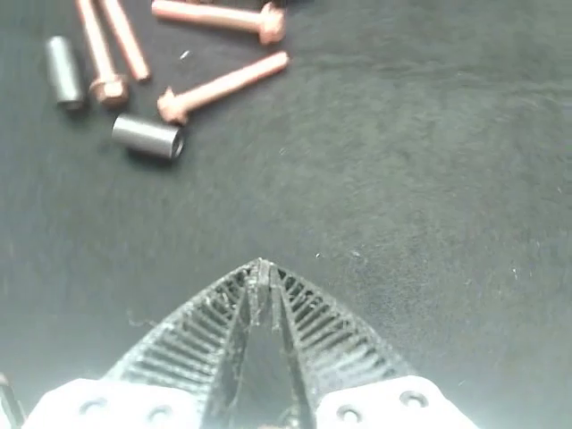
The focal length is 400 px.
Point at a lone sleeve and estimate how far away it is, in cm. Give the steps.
Pixel: (147, 138)
Endpoints: (113, 129), (182, 145)
Apparent span = √((182 - 113)² + (145 - 129)²) = 71 px
True span ≈ 3.8 cm
Distance = focal length · true span / apparent span = 400 · 3.8 / 71 = 21.4 cm
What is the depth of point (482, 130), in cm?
22.5
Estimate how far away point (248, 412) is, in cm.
23.7
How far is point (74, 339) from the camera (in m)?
0.238
